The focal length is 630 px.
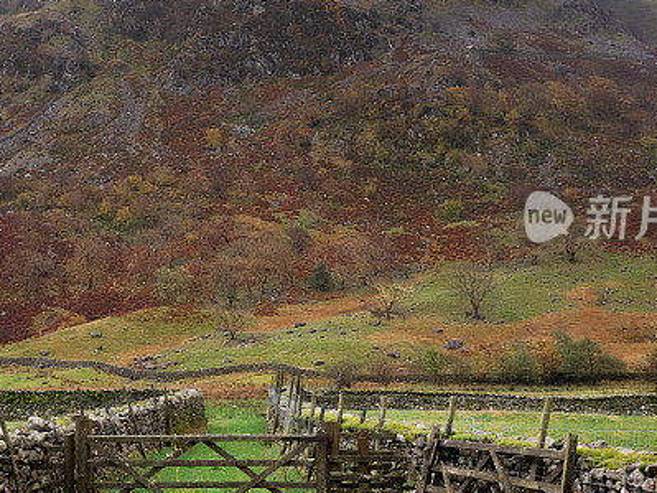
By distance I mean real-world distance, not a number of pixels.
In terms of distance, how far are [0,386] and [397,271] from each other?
1852 inches

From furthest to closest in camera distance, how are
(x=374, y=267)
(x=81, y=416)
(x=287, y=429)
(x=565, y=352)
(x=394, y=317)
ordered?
(x=374, y=267)
(x=394, y=317)
(x=565, y=352)
(x=287, y=429)
(x=81, y=416)

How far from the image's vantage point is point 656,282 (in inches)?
2731

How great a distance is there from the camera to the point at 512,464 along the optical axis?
13.1 metres

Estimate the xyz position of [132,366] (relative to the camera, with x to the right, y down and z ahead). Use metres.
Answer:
(-16.35, 10.01, 50.83)

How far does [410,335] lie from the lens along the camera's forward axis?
5664 centimetres

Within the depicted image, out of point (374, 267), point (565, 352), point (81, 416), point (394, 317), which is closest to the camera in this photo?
point (81, 416)

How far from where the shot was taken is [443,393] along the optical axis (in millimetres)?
43673

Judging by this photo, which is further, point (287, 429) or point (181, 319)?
point (181, 319)

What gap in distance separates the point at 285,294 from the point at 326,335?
16.5 metres

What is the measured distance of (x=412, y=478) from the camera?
622 inches

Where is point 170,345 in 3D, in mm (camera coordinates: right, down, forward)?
(-15185, 9427, 58724)

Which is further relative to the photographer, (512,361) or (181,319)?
(181,319)

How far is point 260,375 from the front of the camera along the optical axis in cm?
4922

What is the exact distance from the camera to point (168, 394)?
29891 millimetres

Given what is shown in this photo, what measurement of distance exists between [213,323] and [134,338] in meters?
8.31

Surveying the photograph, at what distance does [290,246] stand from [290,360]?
99.8 feet

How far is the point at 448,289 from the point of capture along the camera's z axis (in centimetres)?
7071

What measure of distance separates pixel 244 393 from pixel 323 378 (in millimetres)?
6091

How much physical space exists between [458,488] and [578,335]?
44.1m

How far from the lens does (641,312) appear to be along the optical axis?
62552mm

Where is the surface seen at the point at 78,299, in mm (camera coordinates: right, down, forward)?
(-29074, 6217, 69769)

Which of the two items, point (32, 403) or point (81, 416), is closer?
point (81, 416)
